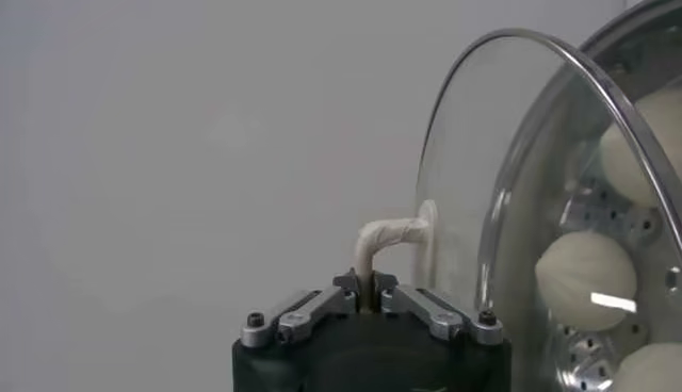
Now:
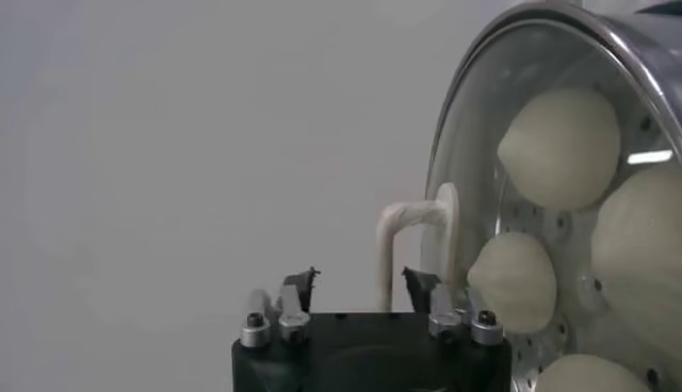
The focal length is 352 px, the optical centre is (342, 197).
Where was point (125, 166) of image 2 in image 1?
[183, 125]
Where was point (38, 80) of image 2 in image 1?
[118, 31]
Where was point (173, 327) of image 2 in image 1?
[199, 291]
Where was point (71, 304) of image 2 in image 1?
[106, 250]
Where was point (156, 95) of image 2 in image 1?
[225, 63]
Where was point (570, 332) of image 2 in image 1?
[649, 332]
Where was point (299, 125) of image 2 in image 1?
[357, 114]
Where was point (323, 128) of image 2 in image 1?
[379, 121]
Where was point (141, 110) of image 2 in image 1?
[208, 74]
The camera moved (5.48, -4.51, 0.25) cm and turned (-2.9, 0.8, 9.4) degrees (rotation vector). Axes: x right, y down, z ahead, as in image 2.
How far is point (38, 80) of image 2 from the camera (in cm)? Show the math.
Same point in image 1: (118, 31)
Lens distortion: small
Without the rotation = (118, 31) rotated by (2.9, -0.8, -9.4) degrees = (79, 48)
Parallax in x = 79 - 38 = 41 px
Pixels from centre = 79 - 342 = -263 px
Depth = (focal length · move right - pixels from centre · move ahead) / parallax = (352 · 5.48 - (-263) · 0.25) / 41 = (1928.96 - (-65.75)) / 41 = 1994.71 / 41 = 48.7 cm
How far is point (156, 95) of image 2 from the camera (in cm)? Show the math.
Same point in image 1: (225, 63)
Lens distortion: small
Without the rotation = (225, 63) rotated by (2.9, -0.8, -9.4) degrees = (195, 64)
Parallax in x = 195 - 156 = 39 px
Pixels from centre = 195 - 342 = -147 px
Depth = (focal length · move right - pixels from centre · move ahead) / parallax = (352 · 5.48 - (-147) · 0.25) / 39 = (1928.96 - (-36.75)) / 39 = 1965.71 / 39 = 50.4 cm
